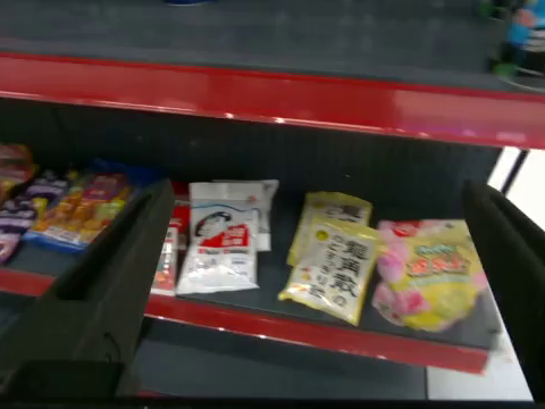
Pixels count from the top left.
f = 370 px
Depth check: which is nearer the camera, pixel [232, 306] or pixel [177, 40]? The closer one is pixel [177, 40].
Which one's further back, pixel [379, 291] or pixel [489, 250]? Pixel [379, 291], I'd say.
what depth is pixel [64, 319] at 7.6 cm, roughly.
